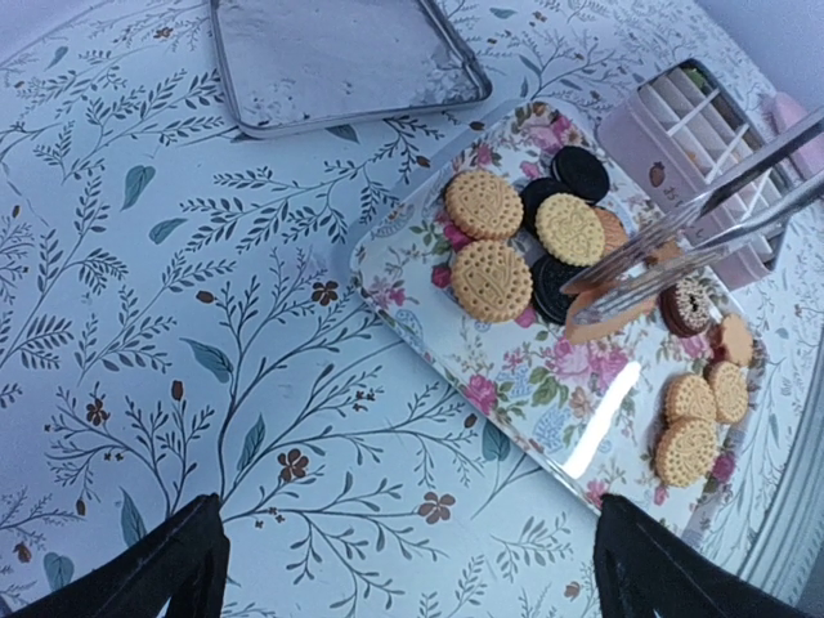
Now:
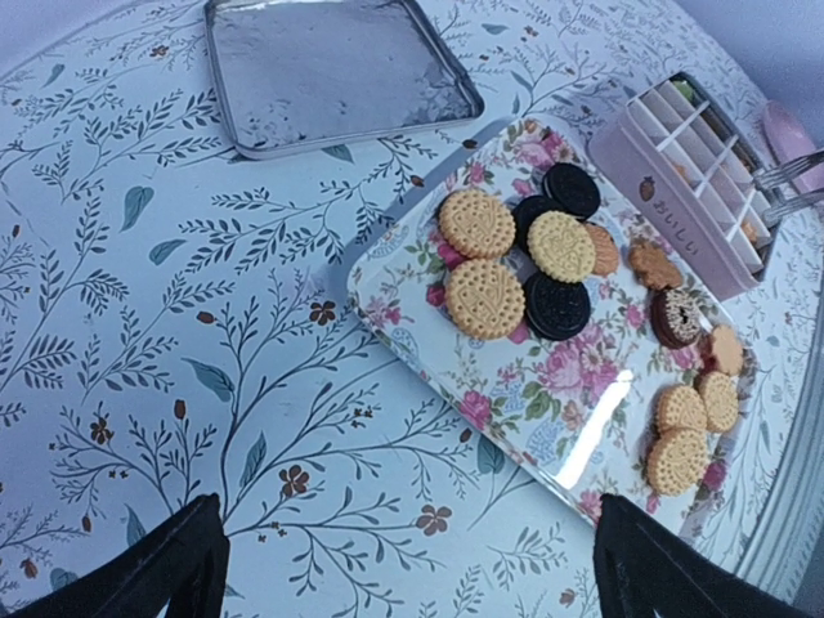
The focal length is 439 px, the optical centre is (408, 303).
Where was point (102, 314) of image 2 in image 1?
[100, 294]
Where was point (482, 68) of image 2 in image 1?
[489, 52]
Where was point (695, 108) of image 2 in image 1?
[706, 96]
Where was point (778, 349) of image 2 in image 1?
[787, 341]
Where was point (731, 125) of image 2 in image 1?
[742, 114]
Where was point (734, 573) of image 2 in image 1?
[739, 570]
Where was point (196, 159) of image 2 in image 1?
[199, 138]
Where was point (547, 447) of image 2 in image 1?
[554, 434]
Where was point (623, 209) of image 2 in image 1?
[633, 194]
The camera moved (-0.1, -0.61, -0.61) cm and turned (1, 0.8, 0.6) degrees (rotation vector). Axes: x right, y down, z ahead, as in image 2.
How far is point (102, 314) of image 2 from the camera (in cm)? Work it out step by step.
Same point in image 1: (100, 294)
Lens distortion: too large to triangulate
Estimated depth ≈ 20.1 cm
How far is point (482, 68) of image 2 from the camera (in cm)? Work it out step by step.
Same point in image 1: (489, 52)
Lens distortion: too large to triangulate
Estimated depth ≈ 33.4 cm
